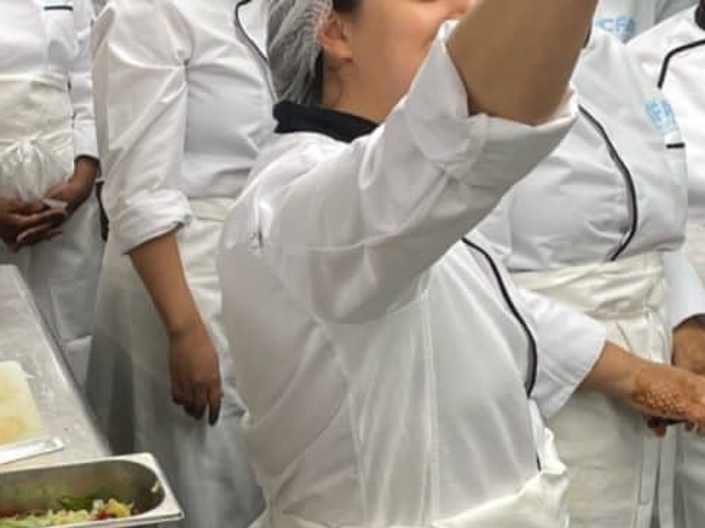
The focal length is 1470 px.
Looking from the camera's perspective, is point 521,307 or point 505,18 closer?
point 505,18

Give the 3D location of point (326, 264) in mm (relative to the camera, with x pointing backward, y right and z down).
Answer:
(-1181, -21, 0)

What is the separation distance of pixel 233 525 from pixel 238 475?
9 centimetres

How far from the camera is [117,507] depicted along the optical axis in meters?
1.61

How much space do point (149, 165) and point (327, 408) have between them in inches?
39.5

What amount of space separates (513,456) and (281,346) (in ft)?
0.96

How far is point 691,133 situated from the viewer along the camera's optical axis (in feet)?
7.12

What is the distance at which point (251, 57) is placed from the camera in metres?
2.42

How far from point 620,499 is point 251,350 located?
75cm

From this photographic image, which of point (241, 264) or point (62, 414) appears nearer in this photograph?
point (241, 264)

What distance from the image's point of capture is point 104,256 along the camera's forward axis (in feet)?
8.82

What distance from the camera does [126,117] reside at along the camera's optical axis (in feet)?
7.76

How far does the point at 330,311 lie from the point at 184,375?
1.19 metres

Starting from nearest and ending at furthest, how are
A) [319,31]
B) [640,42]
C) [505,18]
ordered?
[505,18], [319,31], [640,42]

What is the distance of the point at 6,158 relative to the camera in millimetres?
2962

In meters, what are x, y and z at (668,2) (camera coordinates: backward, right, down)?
(-2.69, 0.57, -0.48)

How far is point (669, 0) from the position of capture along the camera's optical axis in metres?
2.69

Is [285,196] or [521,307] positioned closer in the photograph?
[285,196]

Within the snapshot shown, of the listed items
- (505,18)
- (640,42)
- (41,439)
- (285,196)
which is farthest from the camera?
(640,42)

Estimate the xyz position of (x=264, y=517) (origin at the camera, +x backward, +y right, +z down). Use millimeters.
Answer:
(-1685, -101, 287)

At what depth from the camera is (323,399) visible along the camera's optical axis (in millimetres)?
1447

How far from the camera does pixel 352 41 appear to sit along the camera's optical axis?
1.45 meters

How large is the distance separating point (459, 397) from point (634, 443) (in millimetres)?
605
